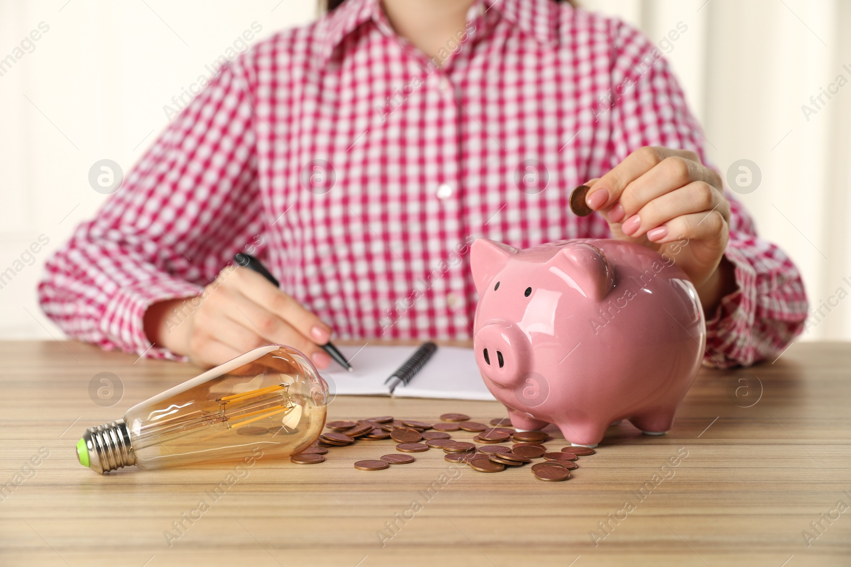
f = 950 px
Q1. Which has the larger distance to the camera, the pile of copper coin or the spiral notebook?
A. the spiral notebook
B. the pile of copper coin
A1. A

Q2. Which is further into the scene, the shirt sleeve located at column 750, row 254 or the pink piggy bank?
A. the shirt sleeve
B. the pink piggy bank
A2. A

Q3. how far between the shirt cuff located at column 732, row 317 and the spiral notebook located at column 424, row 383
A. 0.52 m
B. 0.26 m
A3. B

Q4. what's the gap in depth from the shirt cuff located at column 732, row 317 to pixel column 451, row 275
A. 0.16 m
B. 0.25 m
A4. B

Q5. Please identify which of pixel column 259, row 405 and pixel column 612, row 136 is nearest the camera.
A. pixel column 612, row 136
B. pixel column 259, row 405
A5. B

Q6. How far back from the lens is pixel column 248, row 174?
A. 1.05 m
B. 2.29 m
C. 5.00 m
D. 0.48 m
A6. A

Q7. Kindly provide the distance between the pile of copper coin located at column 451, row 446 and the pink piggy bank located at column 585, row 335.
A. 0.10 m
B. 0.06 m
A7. A

